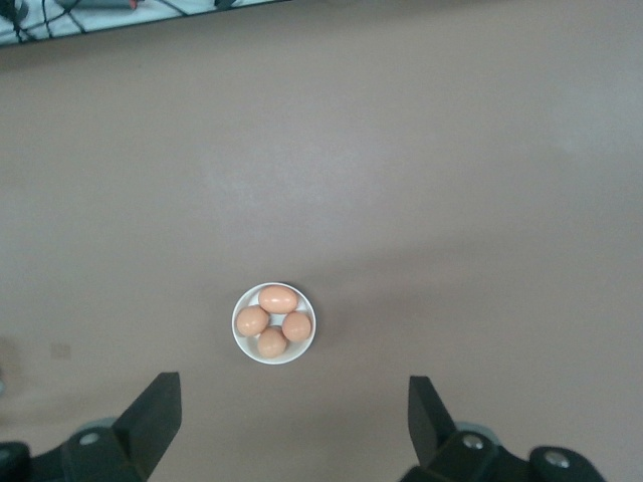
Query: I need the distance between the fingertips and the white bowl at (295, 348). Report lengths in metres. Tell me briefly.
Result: Looks like 0.412 m.
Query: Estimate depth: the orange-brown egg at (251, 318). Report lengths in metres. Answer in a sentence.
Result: It's about 0.552 m away.
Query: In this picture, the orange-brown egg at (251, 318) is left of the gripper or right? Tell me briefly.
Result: Left, no doubt.
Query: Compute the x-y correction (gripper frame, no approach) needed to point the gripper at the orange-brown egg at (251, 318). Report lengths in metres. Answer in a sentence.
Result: You'd move 0.088 m to the left and 0.093 m down.
